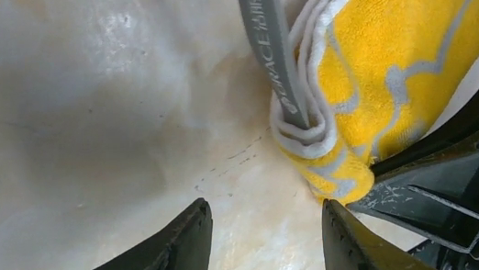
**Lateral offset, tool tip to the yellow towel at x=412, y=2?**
Right: 7.4 centimeters

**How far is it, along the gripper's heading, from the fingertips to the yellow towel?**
Around 10.8 centimeters

